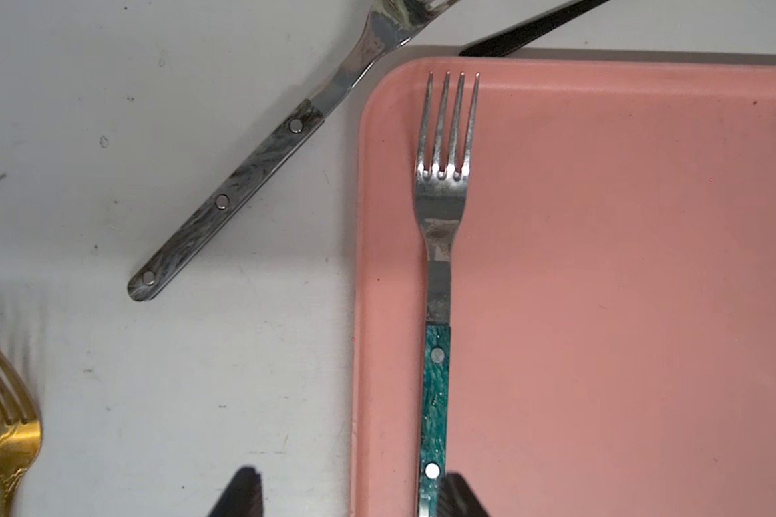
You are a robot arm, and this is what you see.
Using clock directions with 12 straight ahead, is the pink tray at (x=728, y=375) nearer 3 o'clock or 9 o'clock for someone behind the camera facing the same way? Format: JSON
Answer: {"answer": "3 o'clock"}
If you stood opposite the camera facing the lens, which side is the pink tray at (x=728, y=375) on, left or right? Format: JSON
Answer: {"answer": "left"}
